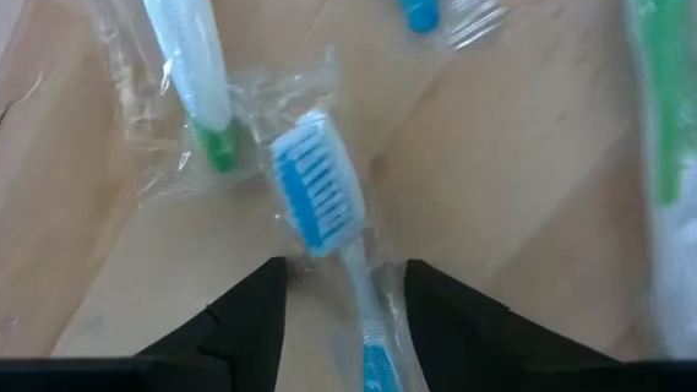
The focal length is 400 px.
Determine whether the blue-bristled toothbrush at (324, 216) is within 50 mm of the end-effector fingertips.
yes

